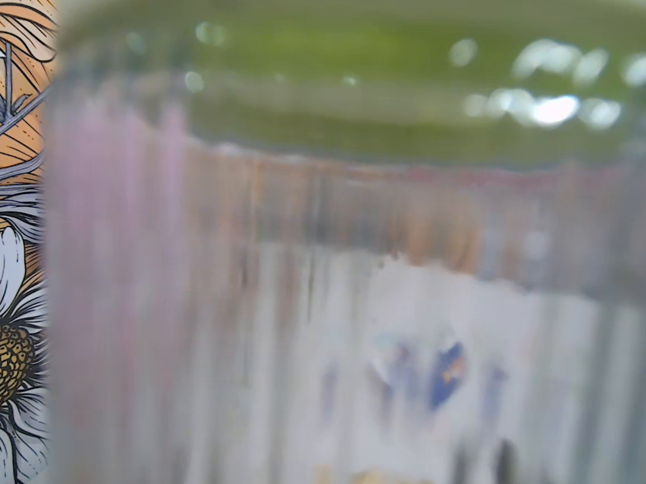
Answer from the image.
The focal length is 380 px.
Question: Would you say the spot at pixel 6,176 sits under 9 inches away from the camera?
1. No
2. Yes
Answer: 1

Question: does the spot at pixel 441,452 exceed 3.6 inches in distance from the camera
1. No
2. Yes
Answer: 2

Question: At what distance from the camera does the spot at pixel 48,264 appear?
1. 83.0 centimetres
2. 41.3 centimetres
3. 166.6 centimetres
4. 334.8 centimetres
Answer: 2

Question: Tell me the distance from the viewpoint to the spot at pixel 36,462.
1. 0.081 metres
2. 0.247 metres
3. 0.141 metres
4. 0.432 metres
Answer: 4

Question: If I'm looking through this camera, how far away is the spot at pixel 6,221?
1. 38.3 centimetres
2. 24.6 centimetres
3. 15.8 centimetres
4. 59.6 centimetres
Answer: 1

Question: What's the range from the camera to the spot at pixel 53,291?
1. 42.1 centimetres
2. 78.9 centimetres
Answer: 1

